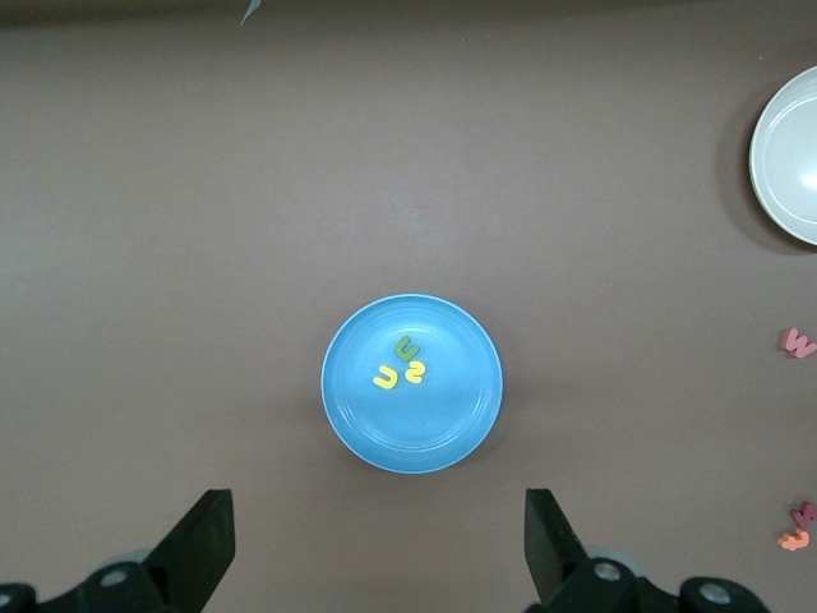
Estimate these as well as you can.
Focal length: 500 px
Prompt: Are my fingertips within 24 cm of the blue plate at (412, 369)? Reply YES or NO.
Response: NO

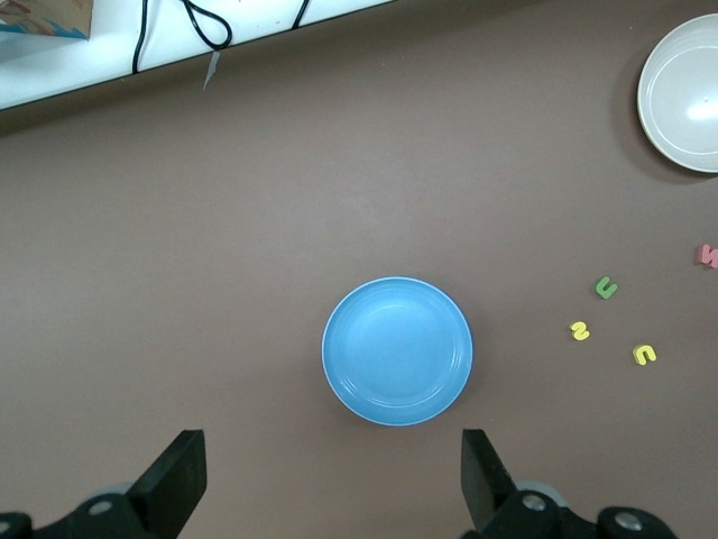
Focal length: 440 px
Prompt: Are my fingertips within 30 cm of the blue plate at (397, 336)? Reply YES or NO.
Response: NO

